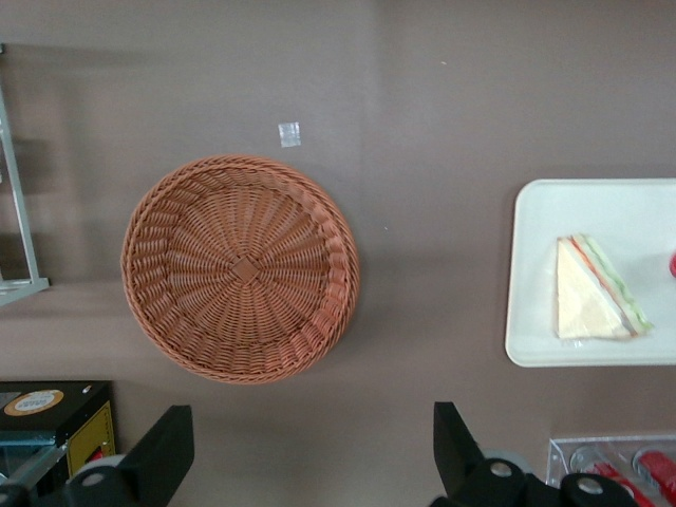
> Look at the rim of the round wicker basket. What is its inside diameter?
27.6 centimeters.
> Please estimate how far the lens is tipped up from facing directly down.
10°.
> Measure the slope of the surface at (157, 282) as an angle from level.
55°.
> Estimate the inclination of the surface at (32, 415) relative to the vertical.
1°.
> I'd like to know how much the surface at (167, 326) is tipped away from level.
61°.
